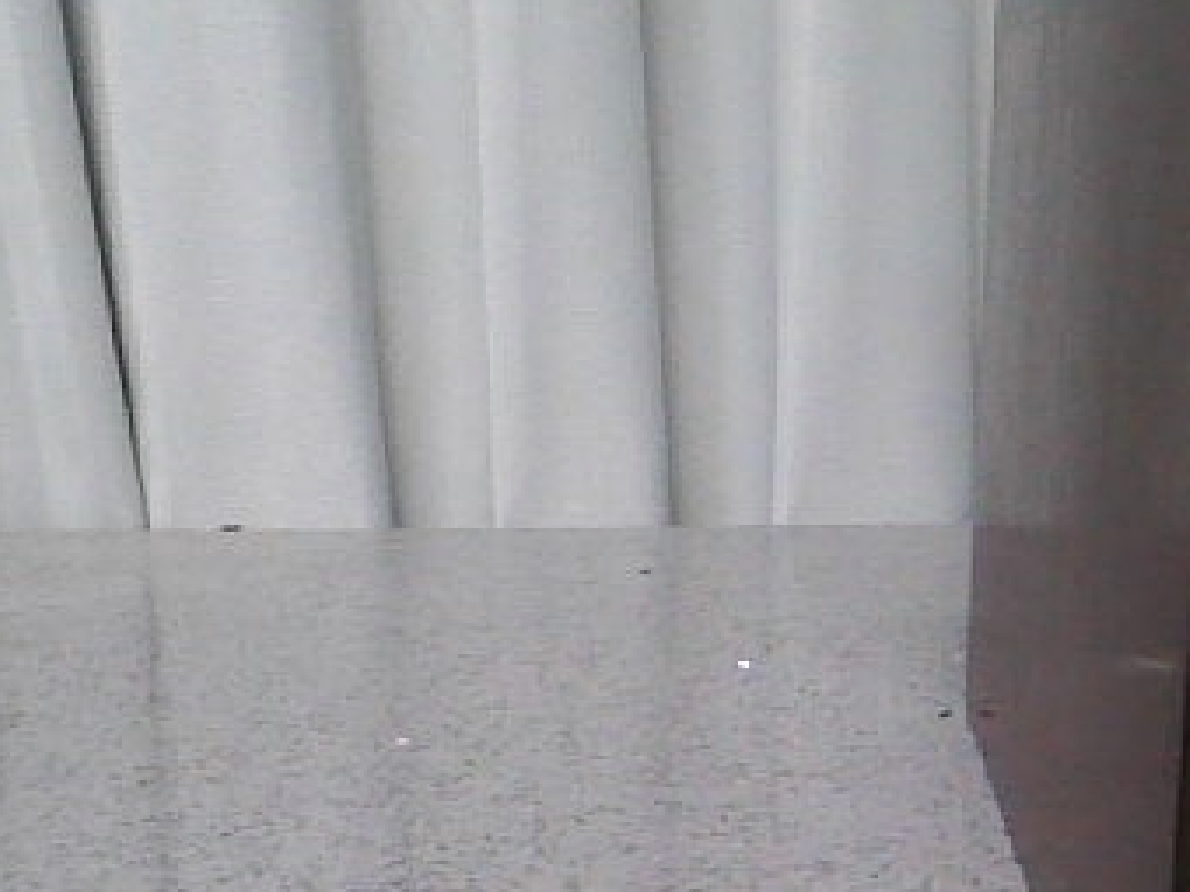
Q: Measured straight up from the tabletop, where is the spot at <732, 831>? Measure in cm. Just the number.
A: 0.0
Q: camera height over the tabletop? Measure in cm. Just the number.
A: 18.0
